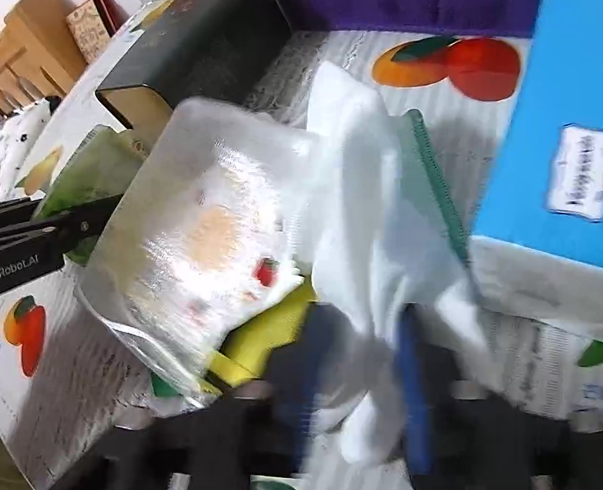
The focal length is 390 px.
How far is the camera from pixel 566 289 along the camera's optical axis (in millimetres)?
84

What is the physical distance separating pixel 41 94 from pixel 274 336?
4.431 feet

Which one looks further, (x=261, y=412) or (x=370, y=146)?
(x=370, y=146)

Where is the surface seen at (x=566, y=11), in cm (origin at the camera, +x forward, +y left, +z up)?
(10.1, -9.4, 8.5)

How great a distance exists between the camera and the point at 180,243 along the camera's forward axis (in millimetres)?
152

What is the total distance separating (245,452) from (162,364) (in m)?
0.087

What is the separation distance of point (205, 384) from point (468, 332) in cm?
9.2

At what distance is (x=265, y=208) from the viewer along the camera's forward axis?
13.9 centimetres

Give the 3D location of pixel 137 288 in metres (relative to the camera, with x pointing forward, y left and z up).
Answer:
(0.155, 0.069, -0.019)

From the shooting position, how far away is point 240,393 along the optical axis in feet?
0.266

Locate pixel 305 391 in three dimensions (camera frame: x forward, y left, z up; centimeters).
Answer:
(8.2, 0.0, -3.2)

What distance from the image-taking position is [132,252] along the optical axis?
16.1 cm

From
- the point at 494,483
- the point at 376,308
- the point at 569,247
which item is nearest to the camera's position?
the point at 494,483

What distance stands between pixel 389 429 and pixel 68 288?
22.6 cm

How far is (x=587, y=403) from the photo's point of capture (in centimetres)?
9.7

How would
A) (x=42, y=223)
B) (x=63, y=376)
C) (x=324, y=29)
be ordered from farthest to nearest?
(x=324, y=29) > (x=63, y=376) > (x=42, y=223)

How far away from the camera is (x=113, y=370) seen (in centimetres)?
18.8

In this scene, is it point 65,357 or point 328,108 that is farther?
point 65,357

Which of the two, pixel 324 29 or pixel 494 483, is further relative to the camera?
pixel 324 29

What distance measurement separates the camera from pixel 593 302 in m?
0.083

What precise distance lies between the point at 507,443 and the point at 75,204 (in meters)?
0.223

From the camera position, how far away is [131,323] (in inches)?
5.95

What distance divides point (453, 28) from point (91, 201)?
0.756 feet
